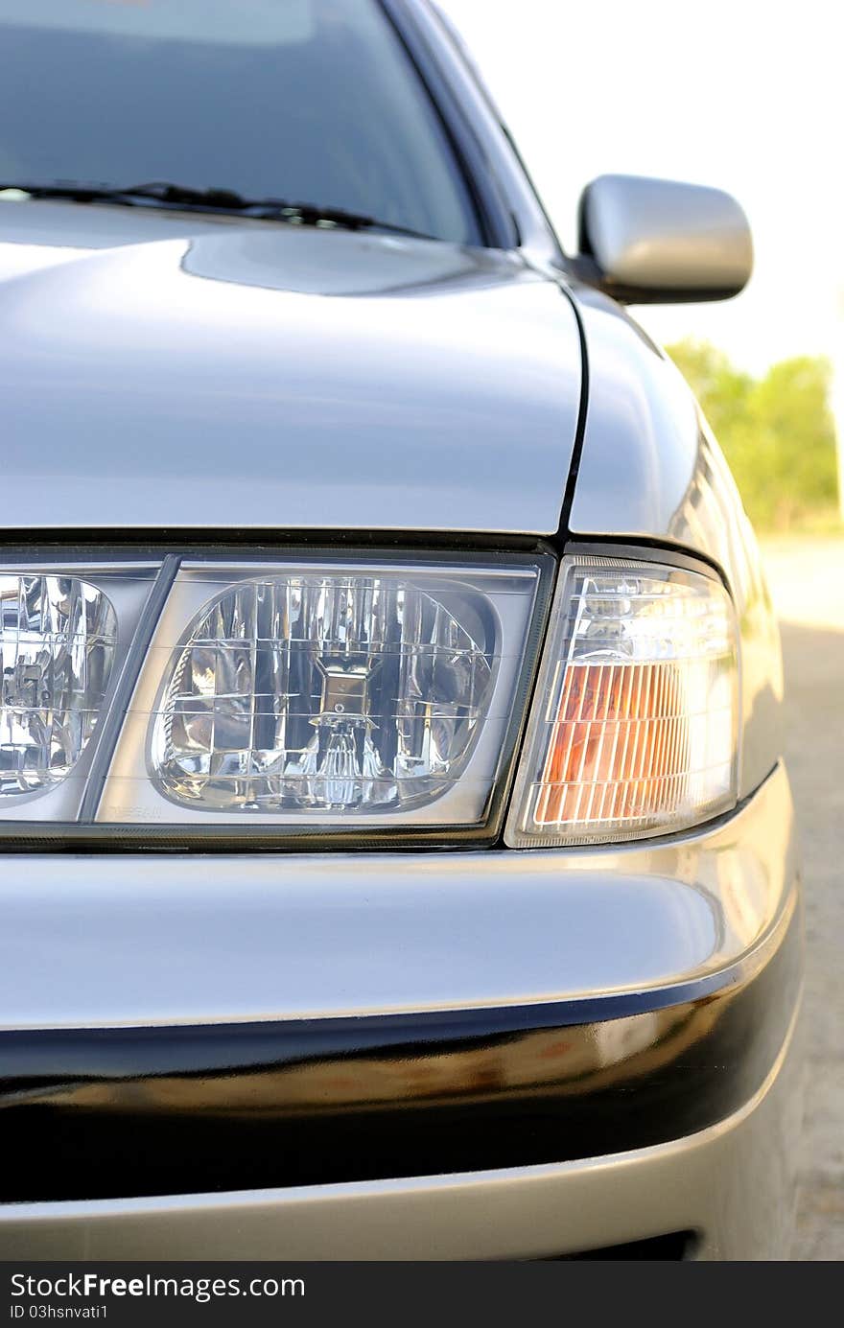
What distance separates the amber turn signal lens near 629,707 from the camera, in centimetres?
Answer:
It's roughly 115.7 centimetres from the lens.
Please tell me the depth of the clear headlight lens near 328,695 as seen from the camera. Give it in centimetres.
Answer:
Roughly 112.4 centimetres from the viewpoint.
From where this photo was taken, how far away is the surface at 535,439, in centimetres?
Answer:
Around 115.7 centimetres.
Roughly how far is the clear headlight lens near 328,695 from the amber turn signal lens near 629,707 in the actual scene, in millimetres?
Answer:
My estimate is 176 millimetres.
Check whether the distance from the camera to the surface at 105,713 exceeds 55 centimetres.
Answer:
Yes.
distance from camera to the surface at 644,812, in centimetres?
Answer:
About 114.6 centimetres.
